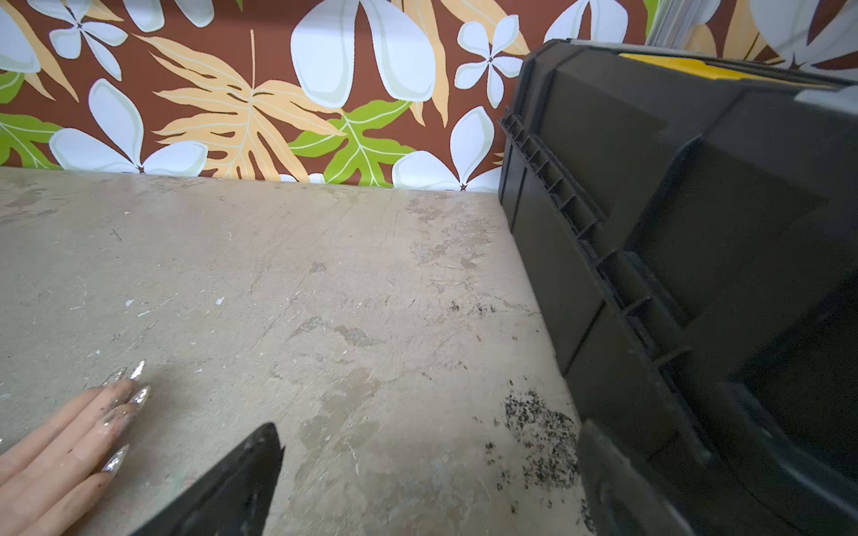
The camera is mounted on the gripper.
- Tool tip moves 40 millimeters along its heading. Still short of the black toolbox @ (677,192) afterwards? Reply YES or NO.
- YES
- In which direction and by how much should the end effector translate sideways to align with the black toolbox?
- Best guess: 109 millimeters right.
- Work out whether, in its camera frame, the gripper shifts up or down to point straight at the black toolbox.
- Up, toward the black toolbox.
